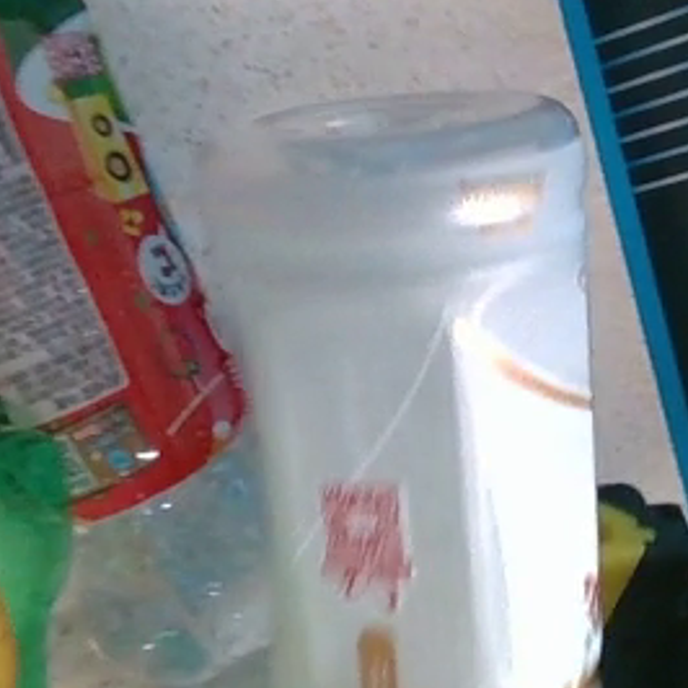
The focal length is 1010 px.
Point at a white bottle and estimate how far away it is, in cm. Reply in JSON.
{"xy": [412, 422], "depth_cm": 16.3}
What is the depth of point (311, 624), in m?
0.18
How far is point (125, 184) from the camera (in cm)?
23.0
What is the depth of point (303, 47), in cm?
40.8
